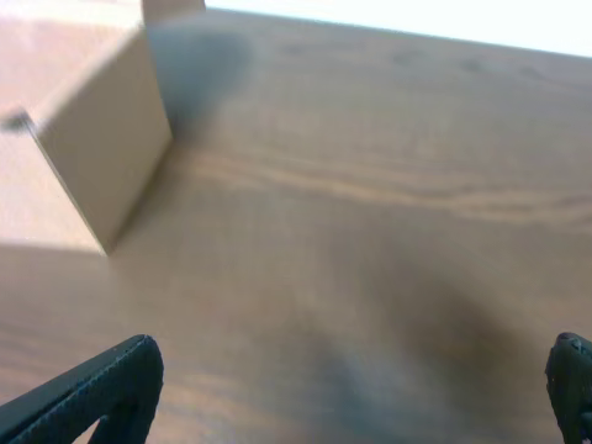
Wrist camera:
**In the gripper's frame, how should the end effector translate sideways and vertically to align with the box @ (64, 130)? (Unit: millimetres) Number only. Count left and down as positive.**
155, -27

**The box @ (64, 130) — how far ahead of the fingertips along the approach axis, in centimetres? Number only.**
14.2

